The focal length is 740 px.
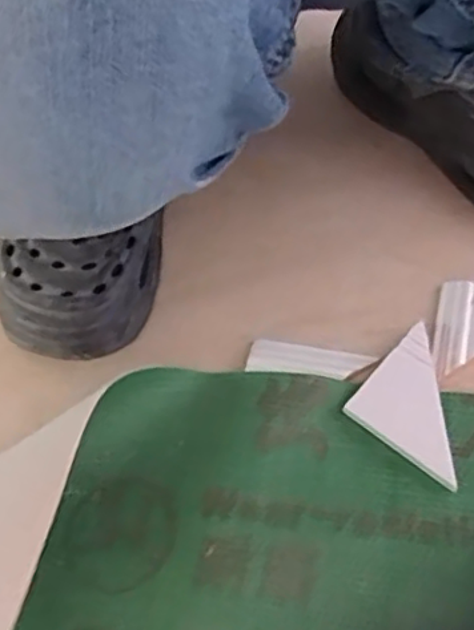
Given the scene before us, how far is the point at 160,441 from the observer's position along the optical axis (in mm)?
525

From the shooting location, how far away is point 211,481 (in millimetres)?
499

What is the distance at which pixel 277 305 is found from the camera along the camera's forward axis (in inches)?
22.88

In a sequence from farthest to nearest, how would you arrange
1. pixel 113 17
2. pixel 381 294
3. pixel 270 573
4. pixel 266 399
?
pixel 381 294 → pixel 266 399 → pixel 270 573 → pixel 113 17

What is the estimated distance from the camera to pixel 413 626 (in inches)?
17.35

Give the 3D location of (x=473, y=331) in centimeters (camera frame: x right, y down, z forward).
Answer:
(17.6, 1.3, 53.9)

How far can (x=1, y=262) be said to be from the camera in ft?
1.865

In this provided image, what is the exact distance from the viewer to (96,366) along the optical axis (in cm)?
56.9

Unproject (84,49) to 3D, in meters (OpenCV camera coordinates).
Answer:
(-0.036, -0.064, 0.189)

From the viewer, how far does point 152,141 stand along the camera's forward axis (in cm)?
21.3

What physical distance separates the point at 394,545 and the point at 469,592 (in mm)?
55

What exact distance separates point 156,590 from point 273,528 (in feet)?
0.278

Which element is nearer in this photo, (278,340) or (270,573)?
(270,573)

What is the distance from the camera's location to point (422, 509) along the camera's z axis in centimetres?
48.4

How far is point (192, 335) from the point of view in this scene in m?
0.574

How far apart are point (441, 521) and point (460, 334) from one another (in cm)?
14.2

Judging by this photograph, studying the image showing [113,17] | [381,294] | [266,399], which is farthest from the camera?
[381,294]

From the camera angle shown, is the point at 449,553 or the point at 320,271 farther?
the point at 320,271

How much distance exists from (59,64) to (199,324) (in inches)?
15.54

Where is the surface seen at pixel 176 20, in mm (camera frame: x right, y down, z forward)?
(-14, -72, 190)

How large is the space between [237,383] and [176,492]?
0.089 m

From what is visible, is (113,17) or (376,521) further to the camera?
(376,521)

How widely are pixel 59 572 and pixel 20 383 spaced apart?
0.499ft
